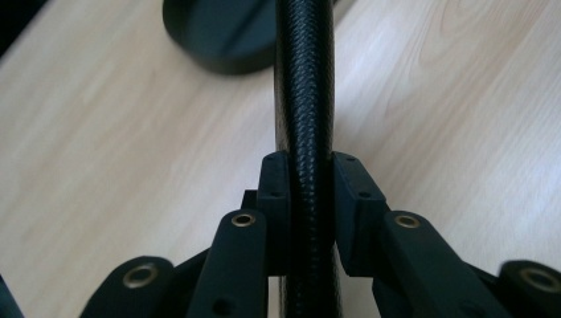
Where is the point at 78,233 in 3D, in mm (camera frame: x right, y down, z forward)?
(-188, 69, 265)

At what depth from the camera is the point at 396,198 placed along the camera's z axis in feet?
0.641

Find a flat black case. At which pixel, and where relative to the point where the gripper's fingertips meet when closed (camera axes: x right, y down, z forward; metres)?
(303, 100), offset (-0.001, -0.029, -0.009)

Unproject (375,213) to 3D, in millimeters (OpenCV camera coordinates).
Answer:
(25, 15, 76)

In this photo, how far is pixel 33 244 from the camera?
27.7 cm

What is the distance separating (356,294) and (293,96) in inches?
5.67

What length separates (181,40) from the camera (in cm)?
25.9

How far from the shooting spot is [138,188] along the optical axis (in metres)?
0.259

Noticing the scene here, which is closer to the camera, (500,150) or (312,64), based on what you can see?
(312,64)

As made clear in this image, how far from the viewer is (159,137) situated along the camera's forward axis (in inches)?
10.56

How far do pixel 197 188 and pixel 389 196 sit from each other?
0.496 ft

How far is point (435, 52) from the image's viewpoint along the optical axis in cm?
21.5

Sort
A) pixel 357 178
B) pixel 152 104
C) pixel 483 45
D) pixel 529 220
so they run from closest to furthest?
pixel 357 178, pixel 529 220, pixel 483 45, pixel 152 104

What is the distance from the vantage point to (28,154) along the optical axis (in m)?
0.314

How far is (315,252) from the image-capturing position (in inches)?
3.55

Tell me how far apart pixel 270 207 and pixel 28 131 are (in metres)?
0.379

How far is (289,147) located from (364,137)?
0.122 metres

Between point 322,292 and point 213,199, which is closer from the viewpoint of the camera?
point 322,292
